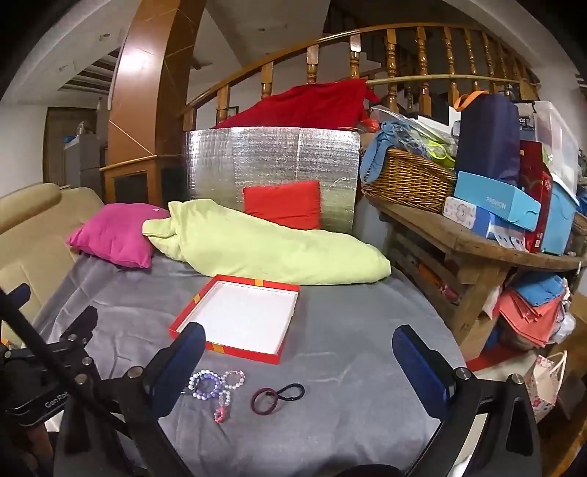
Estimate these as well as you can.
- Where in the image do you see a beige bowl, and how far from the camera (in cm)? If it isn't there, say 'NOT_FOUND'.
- NOT_FOUND
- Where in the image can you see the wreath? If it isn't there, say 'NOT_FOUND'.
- NOT_FOUND
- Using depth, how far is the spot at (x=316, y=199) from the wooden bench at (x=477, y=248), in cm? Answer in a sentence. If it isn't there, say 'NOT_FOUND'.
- They're about 86 centimeters apart.
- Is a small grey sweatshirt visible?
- No
